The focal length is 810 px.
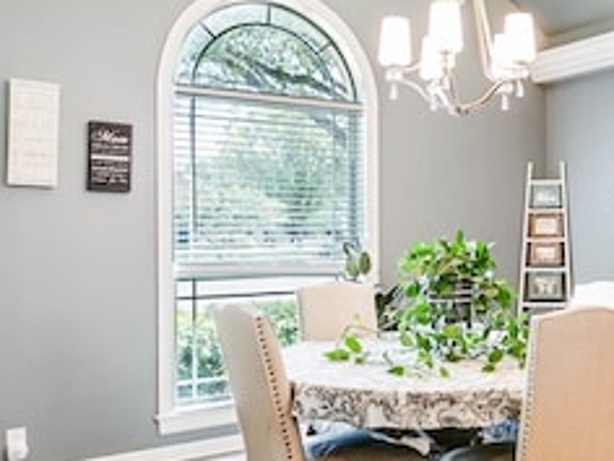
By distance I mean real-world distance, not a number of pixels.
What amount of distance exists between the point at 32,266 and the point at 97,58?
43.0 inches

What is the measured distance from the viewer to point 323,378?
2725mm

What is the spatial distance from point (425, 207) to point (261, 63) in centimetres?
136

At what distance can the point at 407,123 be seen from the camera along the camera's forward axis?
527 cm

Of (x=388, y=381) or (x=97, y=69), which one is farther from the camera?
(x=97, y=69)

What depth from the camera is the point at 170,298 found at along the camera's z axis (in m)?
4.65

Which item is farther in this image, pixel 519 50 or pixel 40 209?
pixel 40 209

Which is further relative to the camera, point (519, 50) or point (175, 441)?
point (175, 441)

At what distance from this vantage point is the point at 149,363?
4.62 meters

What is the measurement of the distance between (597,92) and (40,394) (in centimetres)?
382

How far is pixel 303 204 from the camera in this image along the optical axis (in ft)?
16.7

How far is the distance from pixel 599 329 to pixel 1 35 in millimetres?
3261

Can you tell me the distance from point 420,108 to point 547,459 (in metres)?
3.31

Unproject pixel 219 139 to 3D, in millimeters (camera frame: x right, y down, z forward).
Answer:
(-450, -517, 4879)

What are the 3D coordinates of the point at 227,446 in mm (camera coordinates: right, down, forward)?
(-403, 1214, 4787)

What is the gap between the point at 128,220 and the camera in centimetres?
458

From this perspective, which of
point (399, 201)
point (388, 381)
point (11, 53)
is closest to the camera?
point (388, 381)

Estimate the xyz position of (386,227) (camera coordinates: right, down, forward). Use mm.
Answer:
(527, -16, 5210)

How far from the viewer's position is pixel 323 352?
3.27 metres

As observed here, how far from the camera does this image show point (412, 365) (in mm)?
2856

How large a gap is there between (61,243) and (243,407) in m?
1.84

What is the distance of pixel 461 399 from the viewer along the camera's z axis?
8.04ft

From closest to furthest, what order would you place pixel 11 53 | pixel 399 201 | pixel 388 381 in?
1. pixel 388 381
2. pixel 11 53
3. pixel 399 201
